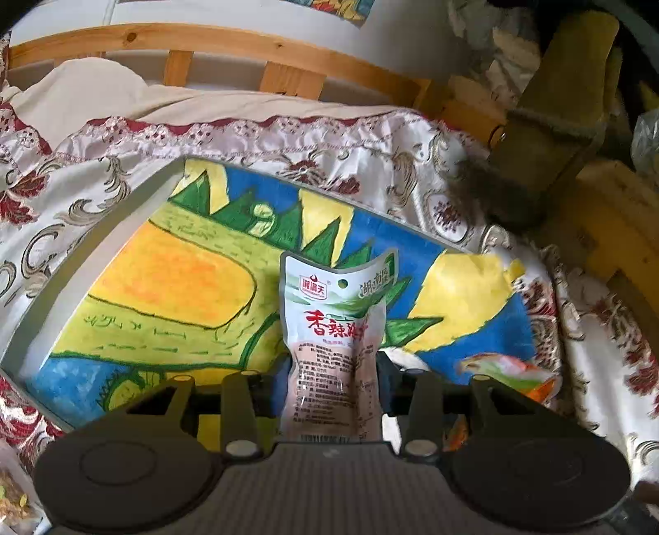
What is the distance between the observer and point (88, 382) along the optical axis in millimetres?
134

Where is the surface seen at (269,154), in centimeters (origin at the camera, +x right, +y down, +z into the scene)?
(-8.7, -18.3, 39.1)

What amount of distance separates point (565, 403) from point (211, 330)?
0.999 feet

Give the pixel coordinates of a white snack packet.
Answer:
[330, 329]

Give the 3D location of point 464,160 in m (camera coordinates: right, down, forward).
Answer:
(0.183, -0.174, 0.370)

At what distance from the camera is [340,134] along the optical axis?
0.44 meters

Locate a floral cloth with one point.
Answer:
(74, 177)

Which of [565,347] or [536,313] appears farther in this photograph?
[536,313]

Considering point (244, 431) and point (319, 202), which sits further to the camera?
point (319, 202)

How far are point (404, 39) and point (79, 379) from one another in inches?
30.65

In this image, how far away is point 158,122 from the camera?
1.172 ft

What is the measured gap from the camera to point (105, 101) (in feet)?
1.03

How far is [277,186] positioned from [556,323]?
308mm

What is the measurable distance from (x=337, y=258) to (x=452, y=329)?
0.12 meters

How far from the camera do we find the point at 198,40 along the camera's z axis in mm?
376

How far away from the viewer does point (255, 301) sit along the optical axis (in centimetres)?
21.5

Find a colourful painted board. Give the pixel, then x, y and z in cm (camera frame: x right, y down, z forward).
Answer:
(173, 288), at (-11.3, 0.2, 19.7)

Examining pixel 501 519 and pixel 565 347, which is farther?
pixel 565 347

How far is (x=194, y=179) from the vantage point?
26.2 cm

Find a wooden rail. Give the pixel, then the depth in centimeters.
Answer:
[247, 45], 41.4 centimeters

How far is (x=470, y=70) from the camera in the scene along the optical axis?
18.82 inches
